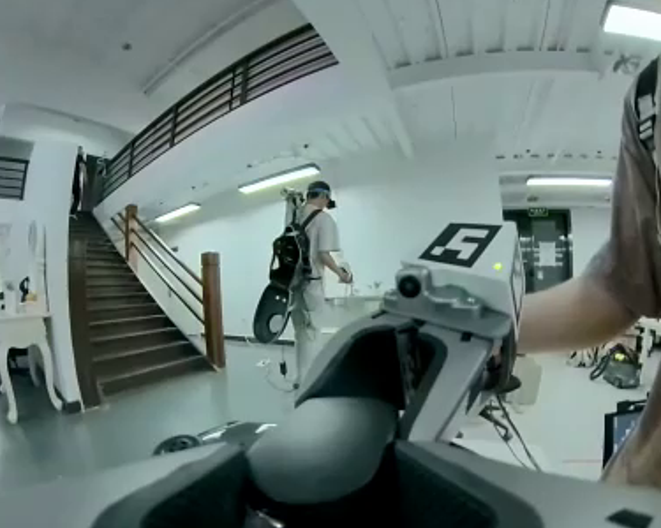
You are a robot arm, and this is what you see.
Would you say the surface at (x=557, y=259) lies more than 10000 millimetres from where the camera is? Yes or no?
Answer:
no
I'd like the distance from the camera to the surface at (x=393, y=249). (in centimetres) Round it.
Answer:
approximately 320 centimetres
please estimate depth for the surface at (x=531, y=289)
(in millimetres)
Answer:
approximately 4160 millimetres
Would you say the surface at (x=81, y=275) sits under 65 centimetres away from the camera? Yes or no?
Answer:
no
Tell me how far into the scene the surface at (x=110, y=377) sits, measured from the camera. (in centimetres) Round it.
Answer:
approximately 178 centimetres
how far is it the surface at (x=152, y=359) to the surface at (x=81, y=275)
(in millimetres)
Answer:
approximately 1170 millimetres
